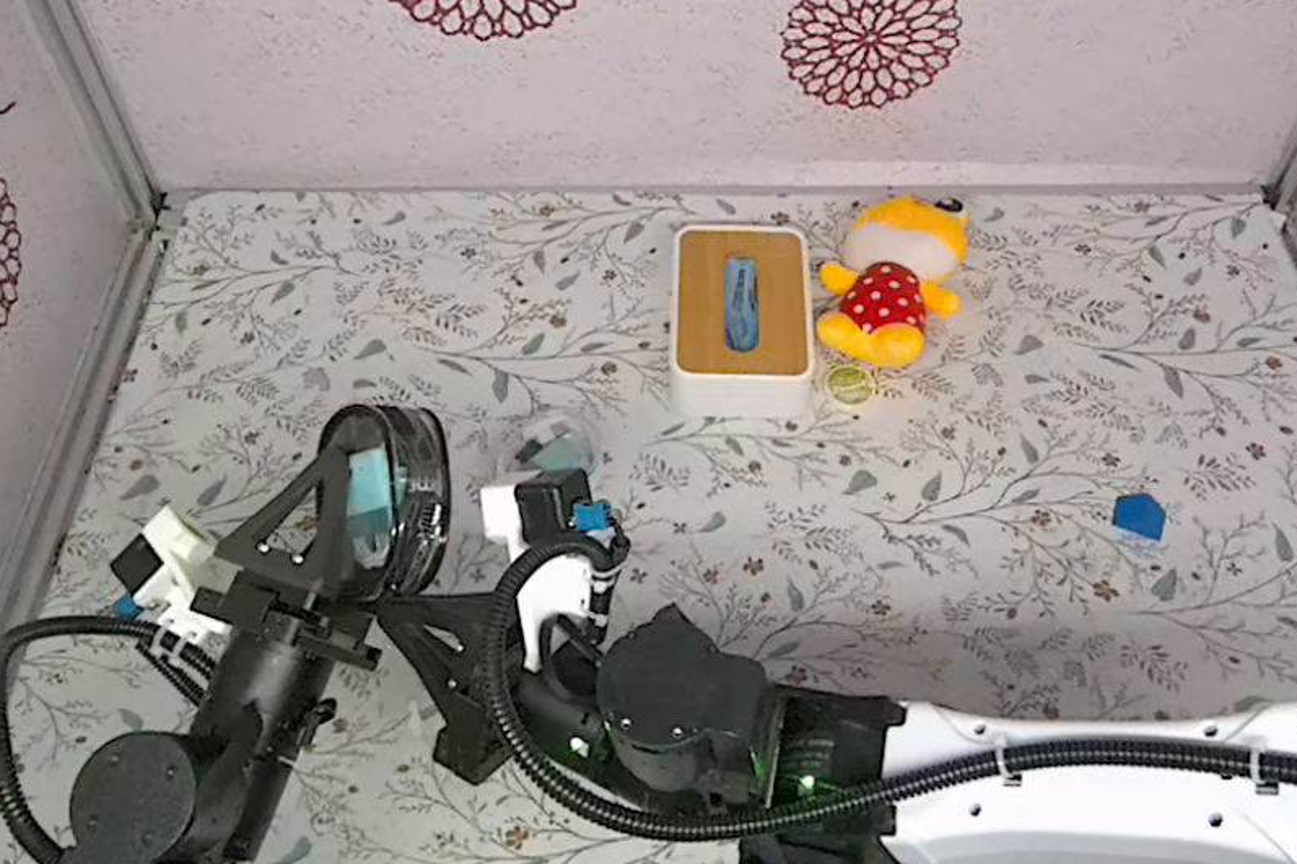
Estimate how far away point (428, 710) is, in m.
0.90
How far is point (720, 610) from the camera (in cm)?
95.2
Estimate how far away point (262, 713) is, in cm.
61.7
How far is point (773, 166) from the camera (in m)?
1.26
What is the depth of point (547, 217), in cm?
121.8
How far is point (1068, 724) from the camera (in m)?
0.51
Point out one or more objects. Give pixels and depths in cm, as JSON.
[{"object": "yellow plush toy", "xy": [890, 283], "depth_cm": 108.4}, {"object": "white wooden-top tissue box", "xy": [744, 293], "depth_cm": 111.1}, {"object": "small blue cube", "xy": [1138, 511], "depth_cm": 100.7}]
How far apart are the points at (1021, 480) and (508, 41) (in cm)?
61.1
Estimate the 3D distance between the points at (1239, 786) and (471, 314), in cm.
81.0
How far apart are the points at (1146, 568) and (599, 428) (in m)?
0.46
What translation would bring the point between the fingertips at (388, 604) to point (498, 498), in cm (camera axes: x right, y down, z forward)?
6.8, -6.6, -6.1
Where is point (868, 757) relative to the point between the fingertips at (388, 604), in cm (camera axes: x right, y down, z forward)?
24.0, 4.1, -11.1
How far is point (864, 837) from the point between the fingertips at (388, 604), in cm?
27.9
